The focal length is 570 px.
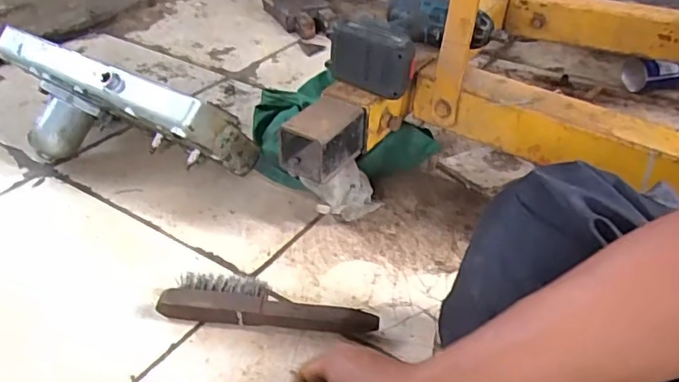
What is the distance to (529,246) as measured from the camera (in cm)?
44.8

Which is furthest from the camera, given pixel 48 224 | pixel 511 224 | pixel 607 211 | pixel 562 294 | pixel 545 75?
pixel 545 75

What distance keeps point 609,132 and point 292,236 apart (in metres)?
0.411

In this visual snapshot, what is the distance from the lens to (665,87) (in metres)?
1.115

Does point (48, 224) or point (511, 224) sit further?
point (48, 224)

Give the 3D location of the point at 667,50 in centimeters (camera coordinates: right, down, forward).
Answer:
(57.8, -24.8, 100.2)

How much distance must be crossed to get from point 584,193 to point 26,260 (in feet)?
2.109

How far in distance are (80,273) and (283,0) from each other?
0.871 meters

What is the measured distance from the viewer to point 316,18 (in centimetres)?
129.9

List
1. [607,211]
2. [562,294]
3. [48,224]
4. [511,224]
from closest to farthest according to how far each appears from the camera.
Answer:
[562,294] < [607,211] < [511,224] < [48,224]

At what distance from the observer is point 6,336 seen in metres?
0.610

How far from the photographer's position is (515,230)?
45.7 cm

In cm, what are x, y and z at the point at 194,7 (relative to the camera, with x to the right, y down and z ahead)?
(-35.7, -45.1, 140.1)

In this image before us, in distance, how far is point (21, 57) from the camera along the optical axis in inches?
33.01

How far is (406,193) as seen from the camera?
845mm

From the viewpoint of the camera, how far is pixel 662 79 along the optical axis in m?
1.077

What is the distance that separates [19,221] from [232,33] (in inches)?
26.97

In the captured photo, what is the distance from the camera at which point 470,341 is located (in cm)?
40.3

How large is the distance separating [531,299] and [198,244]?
471 mm

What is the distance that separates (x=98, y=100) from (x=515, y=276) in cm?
61.2

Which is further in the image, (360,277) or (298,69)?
(298,69)

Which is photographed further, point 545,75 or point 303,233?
point 545,75

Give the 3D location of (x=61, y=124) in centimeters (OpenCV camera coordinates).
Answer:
(-40.1, -9.5, 82.0)
